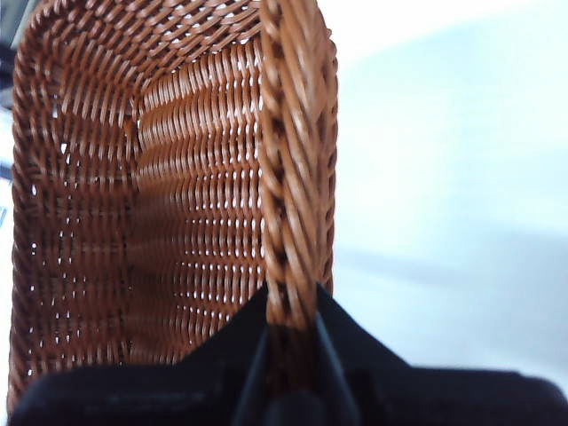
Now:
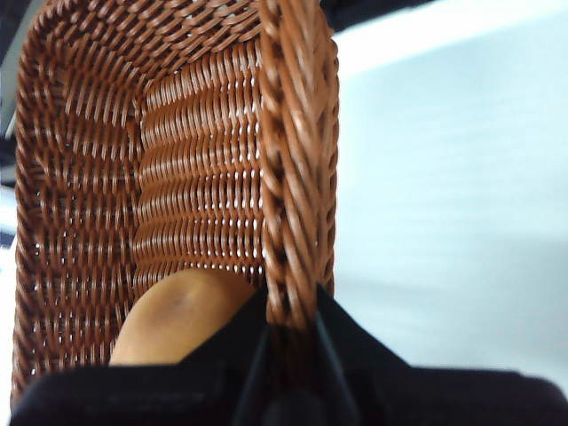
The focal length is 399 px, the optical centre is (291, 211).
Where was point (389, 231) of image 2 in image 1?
[465, 162]
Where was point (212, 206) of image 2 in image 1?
moved
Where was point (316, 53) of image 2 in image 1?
moved
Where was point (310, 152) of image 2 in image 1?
moved
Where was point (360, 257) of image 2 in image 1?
[425, 193]
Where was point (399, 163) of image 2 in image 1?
[482, 81]
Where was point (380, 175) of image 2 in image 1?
[455, 95]
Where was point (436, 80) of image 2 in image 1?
out of view
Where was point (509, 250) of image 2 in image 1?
out of view
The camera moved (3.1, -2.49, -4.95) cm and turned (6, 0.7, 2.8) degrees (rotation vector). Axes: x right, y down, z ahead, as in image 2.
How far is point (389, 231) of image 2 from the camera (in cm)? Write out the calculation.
Same point in image 1: (465, 162)
Lens distortion: small
Without the rotation = (465, 162) rotated by (-6, -0.7, -2.8) degrees = (456, 196)
Parallax in x = 456 - 389 = 67 px
Pixels from centre = 456 - 291 = 165 px
Depth = (focal length × move right - pixels from centre × move ahead) / parallax = (399 × 3.1 - 165 × (-4.95)) / 67 = (1236.9 - (-816.75)) / 67 = 2053.65 / 67 = 30.7 cm
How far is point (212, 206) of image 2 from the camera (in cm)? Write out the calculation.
Same point in image 1: it moved, so can't triangulate
Depth ≈ 19.8 cm
